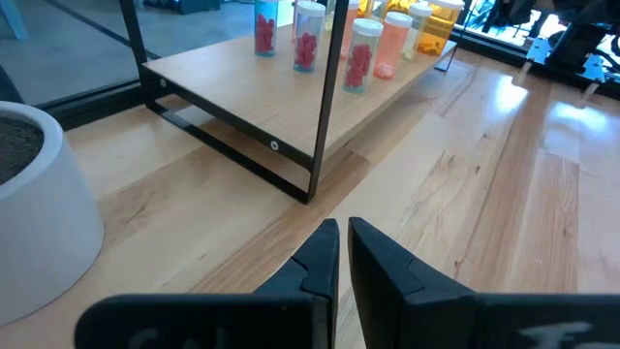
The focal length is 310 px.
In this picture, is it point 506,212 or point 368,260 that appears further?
point 506,212

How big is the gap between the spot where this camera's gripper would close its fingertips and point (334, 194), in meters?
0.147

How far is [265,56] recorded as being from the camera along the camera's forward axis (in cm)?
32.9

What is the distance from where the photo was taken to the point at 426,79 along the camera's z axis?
474 millimetres

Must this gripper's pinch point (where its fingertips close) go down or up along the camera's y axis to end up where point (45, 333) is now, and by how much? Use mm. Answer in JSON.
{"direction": "down", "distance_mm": 56}

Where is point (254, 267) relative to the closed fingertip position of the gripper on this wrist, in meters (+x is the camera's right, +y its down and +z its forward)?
(-0.047, 0.037, 0.086)

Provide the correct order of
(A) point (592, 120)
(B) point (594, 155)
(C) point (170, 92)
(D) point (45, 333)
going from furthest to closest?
(A) point (592, 120)
(B) point (594, 155)
(C) point (170, 92)
(D) point (45, 333)

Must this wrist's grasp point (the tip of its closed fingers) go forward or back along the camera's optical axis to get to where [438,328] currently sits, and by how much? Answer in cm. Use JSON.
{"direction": "back", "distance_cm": 6.6}

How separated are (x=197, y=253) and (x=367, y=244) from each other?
0.145 metres

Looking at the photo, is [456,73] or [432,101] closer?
[432,101]

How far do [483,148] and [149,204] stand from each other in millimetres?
332

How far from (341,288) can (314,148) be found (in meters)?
0.091

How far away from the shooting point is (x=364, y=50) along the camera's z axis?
0.851 ft

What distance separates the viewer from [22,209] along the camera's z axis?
130 millimetres

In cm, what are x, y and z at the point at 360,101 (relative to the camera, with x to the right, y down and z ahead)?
(4.4, -7.0, 28.6)

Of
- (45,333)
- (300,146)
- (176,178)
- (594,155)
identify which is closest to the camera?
(45,333)

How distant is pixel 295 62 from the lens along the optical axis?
310 millimetres

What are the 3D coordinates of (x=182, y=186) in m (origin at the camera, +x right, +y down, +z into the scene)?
(-0.098, 0.007, 0.236)

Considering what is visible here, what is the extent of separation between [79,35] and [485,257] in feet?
8.940

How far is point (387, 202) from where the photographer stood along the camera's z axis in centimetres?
25.8

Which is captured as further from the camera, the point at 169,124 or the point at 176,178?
the point at 169,124

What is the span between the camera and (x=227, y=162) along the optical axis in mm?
264

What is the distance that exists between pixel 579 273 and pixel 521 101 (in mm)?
316

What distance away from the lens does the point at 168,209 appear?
21.7cm

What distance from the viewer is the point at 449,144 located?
341 mm

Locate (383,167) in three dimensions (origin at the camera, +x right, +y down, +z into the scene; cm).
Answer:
(6.6, -1.0, 29.3)

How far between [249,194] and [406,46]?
9.99 inches
